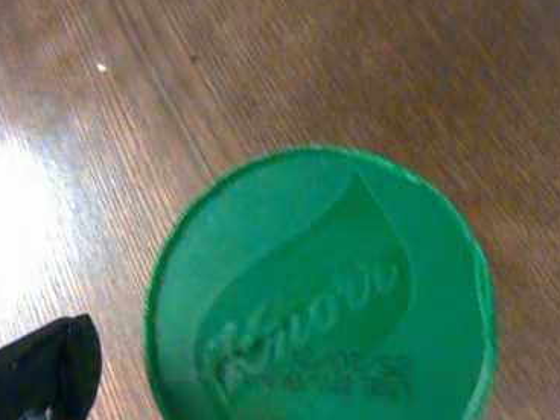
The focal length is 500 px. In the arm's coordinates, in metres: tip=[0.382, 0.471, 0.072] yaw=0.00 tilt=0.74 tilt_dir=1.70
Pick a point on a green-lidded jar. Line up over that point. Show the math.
Green-lidded jar: pixel (323, 314)
Spot straight below the gripper: (329, 349)
Gap right in the picture ≈ -0.001 m
Gap up in the picture ≈ 0.006 m
Picture right, in the arm's axes = (cos(yaw), sin(yaw)) = (cos(0.00), sin(0.00)) = (1.000, 0.000)
Picture up, in the arm's axes = (-sin(yaw), cos(yaw)) = (0.000, 1.000)
Move = gap right × picture right + gap up × picture up = -0.001 × (1.000, 0.000) + 0.006 × (0.000, 1.000) = (-0.001, 0.006) m
Goal = tip + move = (0.382, 0.471) + (-0.001, 0.006) = (0.381, 0.477) m
Length of the move = √((-0.001)² + 0.006²) = 0.006 m
Lined up to begin with (within 0.02 m)? 0.006 < 0.02, so yes
